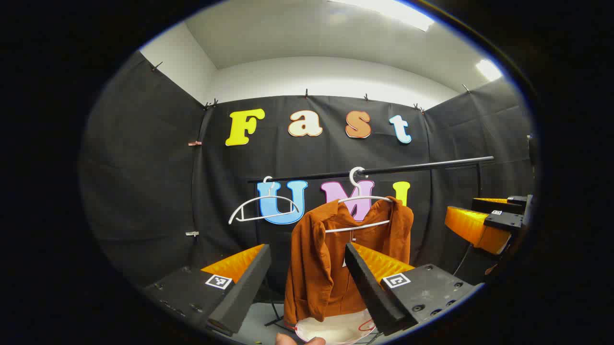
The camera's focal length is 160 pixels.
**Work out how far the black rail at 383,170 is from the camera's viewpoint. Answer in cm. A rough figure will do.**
Approximately 38 centimeters

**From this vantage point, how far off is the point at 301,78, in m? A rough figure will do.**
Approximately 1.20 meters

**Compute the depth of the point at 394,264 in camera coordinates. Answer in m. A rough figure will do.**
Approximately 0.08 meters

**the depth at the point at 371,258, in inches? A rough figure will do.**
Approximately 4 inches

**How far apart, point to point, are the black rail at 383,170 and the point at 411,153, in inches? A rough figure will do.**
Approximately 34 inches

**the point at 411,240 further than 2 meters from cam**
Nope

